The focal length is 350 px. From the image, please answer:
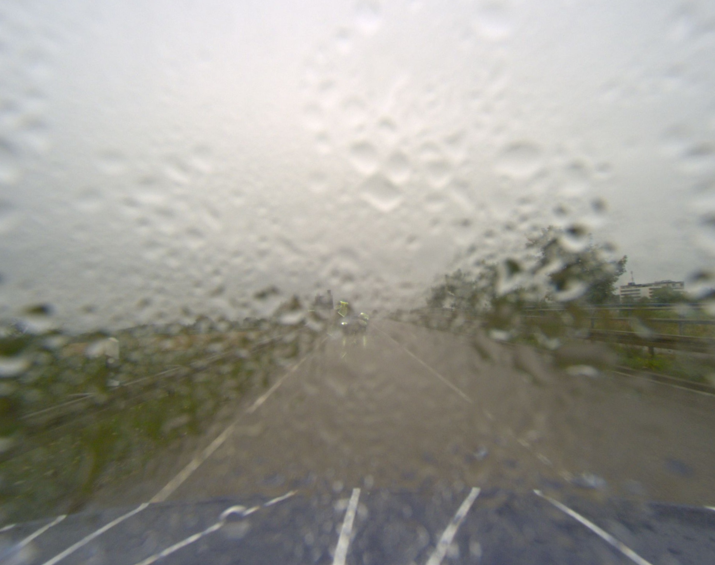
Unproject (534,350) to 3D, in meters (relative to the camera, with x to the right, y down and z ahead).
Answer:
(5.88, 2.27, 11.53)

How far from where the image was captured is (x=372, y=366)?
9999 mm

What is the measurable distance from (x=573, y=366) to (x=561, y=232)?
14.2 meters

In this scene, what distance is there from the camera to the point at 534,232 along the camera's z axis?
2134 cm

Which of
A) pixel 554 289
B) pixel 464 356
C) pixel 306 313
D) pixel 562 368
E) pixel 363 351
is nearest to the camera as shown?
pixel 562 368

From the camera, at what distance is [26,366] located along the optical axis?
27.4ft

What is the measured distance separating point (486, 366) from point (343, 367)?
13.2ft

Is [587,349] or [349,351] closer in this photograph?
[587,349]

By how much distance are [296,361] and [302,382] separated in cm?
367

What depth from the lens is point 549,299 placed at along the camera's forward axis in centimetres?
2232

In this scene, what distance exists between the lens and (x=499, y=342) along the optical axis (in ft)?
46.8

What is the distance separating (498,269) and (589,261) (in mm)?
13481

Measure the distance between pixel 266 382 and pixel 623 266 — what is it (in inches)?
791

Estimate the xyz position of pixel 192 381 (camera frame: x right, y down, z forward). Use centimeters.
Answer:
(-279, 168, 584)

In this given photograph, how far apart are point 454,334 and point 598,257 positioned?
30.3 ft

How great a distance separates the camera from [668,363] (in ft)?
25.3

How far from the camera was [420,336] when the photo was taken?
19742 mm

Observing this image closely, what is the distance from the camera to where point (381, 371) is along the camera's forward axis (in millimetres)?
9191

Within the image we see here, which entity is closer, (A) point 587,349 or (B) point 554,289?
(A) point 587,349

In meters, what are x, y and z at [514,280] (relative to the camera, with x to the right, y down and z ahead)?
(14.69, -0.09, 33.18)

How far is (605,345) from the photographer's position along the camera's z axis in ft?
29.8

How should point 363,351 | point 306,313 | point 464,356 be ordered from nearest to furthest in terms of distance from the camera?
1. point 464,356
2. point 363,351
3. point 306,313

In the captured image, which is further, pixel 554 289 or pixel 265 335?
pixel 265 335
